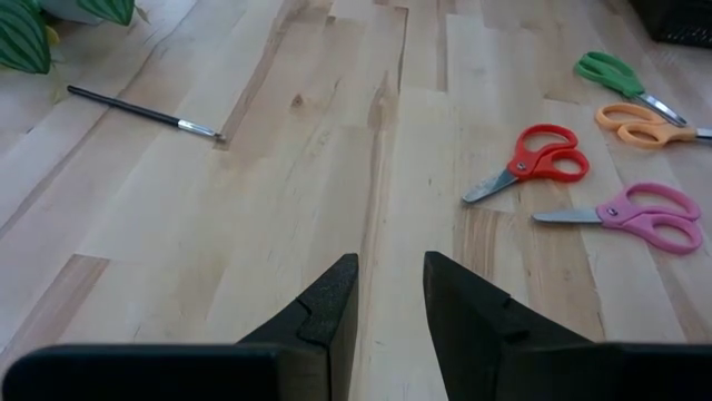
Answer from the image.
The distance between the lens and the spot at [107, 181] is 23 centimetres.
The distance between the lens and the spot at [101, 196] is 23 centimetres.
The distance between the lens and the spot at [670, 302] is 21 centimetres.
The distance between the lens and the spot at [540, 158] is 27 centimetres.
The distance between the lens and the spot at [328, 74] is 32 centimetres.
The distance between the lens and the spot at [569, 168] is 27 centimetres.
